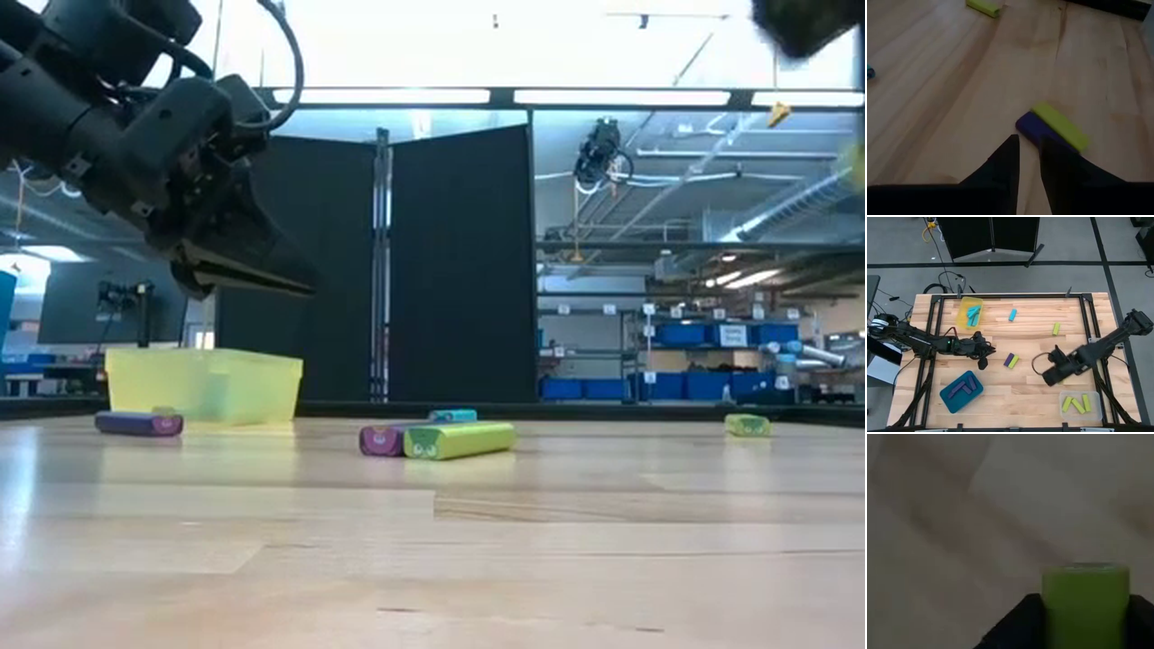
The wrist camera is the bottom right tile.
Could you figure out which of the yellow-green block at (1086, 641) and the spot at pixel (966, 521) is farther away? The spot at pixel (966, 521)
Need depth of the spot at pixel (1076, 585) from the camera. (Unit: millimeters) Approximately 92 mm
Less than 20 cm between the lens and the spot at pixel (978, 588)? Nope
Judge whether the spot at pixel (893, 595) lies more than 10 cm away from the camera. Yep
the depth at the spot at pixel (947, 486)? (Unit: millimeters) Approximately 263 mm
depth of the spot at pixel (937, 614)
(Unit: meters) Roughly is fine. Approximately 0.29 m
